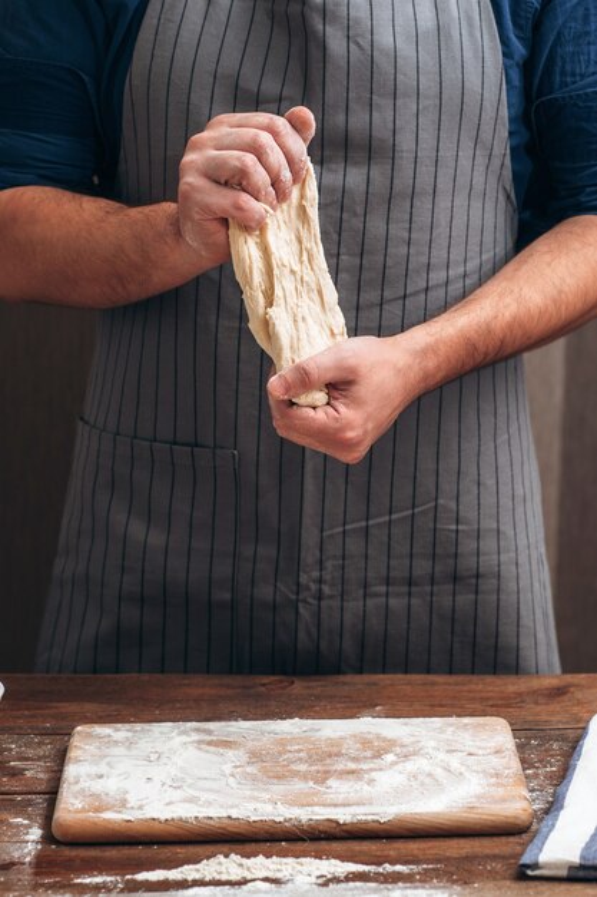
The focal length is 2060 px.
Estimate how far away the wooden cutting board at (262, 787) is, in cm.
145.0
